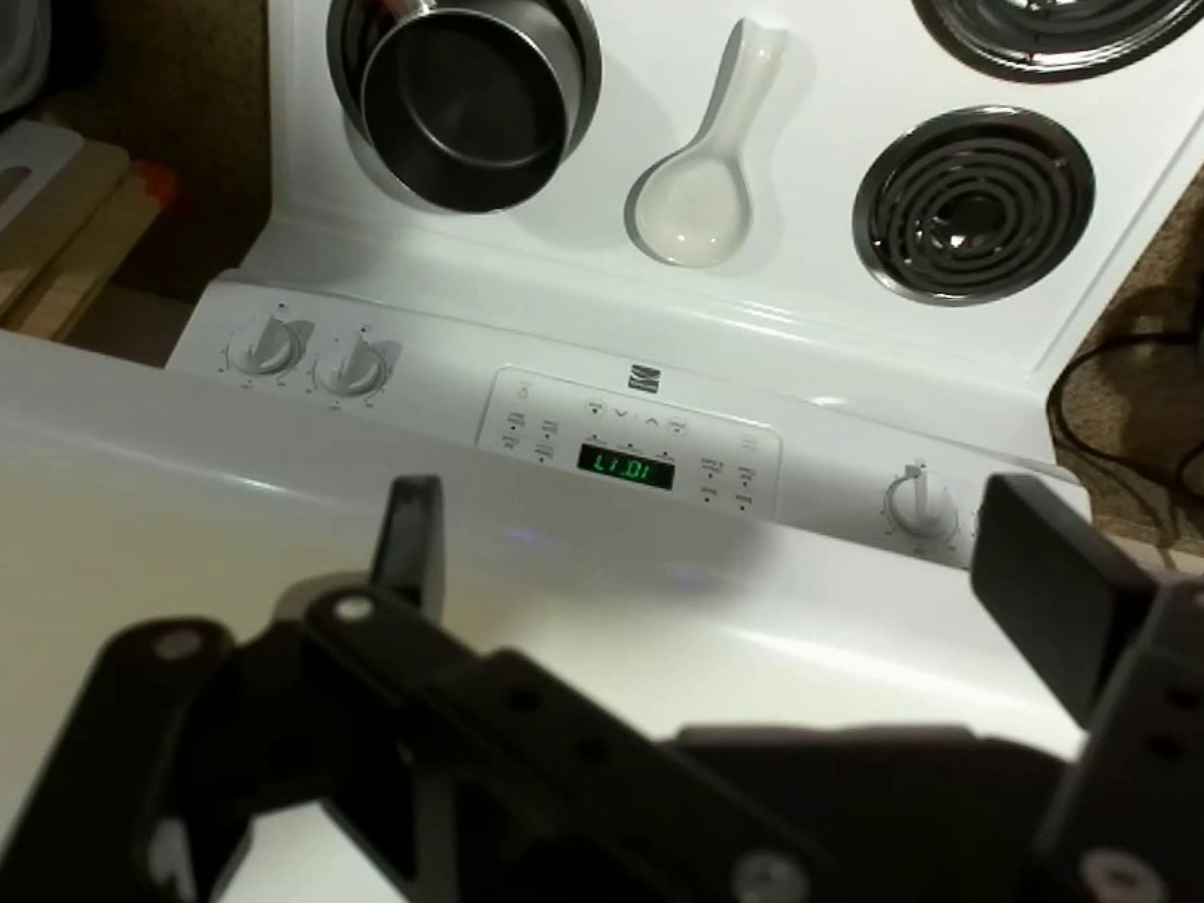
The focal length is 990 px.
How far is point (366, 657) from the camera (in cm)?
10.7
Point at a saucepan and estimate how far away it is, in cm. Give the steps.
Pixel: (475, 69)
Edges: (362, 78), (581, 51)
Span in pixels = sqrt((581 - 362)^2 + (78 - 51)^2) = 221 px
Real span: about 17.5 cm
Distance from the camera = focal length * real span / span in pixels = 990 * 17.5 / 221 = 78.4 cm
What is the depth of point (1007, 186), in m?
0.818
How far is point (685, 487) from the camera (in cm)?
79.1
